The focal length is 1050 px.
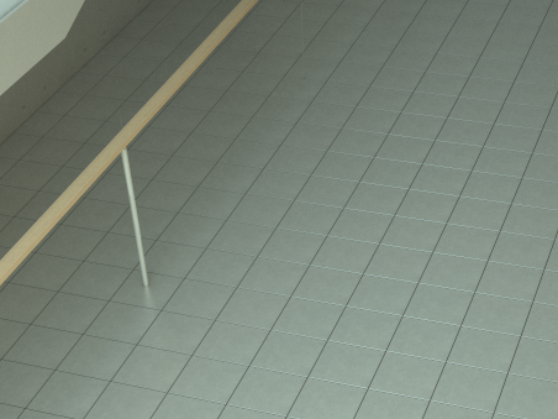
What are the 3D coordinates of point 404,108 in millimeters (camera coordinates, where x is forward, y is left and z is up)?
(7950, -866, 649)

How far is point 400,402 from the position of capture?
5240 mm

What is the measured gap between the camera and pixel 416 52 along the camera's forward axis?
871 cm

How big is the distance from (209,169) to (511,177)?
193 centimetres

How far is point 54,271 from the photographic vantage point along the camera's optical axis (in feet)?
21.0

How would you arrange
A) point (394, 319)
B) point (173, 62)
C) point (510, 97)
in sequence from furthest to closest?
point (173, 62)
point (510, 97)
point (394, 319)

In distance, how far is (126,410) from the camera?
5.29 meters

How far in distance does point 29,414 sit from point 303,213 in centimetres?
229

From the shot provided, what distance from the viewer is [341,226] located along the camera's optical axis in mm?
6677

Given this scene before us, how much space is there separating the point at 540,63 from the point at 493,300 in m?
2.98

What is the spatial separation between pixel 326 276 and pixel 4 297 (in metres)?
1.83

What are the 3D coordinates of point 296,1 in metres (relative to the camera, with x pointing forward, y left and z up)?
(9.63, -0.15, 1.56)

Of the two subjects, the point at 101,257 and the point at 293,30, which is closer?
the point at 101,257

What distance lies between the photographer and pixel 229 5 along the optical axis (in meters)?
9.64

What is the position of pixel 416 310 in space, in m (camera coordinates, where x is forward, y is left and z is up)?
(5.90, -0.75, -0.52)

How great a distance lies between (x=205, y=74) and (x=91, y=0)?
1030 mm

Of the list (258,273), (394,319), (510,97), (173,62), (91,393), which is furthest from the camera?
(173,62)

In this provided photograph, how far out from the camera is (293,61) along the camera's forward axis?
8.68 m

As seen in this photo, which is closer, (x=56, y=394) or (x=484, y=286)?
(x=56, y=394)

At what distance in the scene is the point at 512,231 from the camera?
654cm

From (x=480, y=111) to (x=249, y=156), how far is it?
1642 millimetres

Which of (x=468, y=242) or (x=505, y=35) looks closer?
(x=468, y=242)

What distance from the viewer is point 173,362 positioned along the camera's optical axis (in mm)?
5605
